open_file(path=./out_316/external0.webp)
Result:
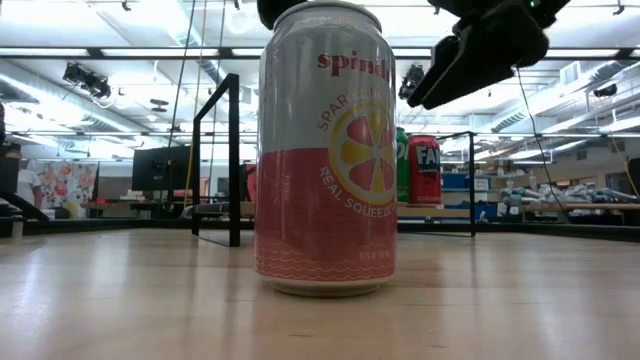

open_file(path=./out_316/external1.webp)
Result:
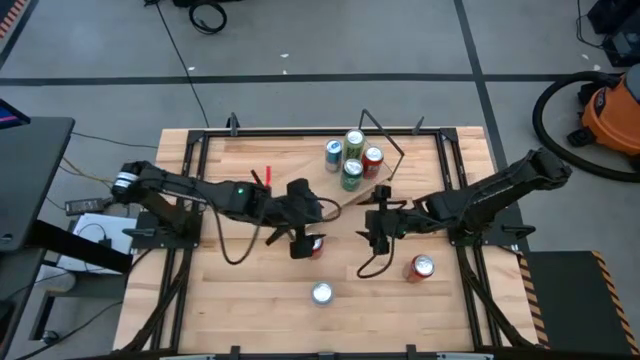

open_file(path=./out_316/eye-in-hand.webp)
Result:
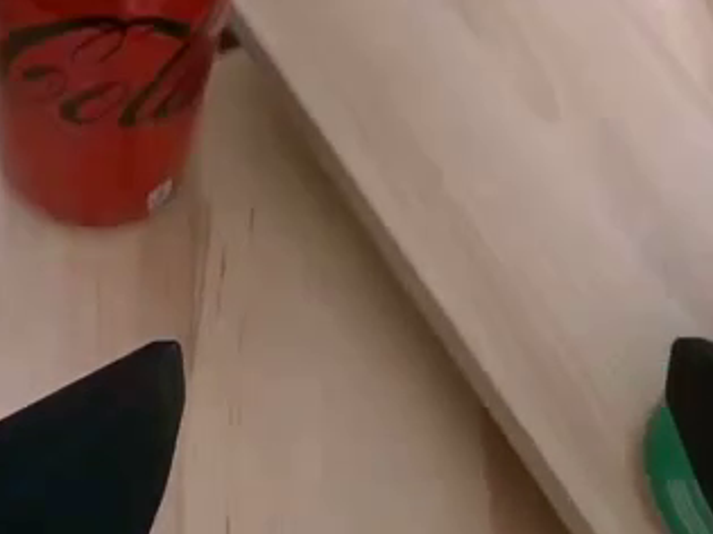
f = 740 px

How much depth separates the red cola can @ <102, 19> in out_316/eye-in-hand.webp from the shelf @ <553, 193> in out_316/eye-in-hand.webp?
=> 0.113 meters
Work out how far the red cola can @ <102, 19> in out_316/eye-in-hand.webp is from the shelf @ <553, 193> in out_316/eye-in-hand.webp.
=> 0.182 meters
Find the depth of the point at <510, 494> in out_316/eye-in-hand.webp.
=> 0.277 meters
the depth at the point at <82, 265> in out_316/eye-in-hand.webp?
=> 0.258 meters
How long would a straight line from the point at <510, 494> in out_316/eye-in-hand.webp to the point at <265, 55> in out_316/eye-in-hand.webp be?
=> 0.187 meters
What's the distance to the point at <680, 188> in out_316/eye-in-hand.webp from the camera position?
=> 0.316 meters
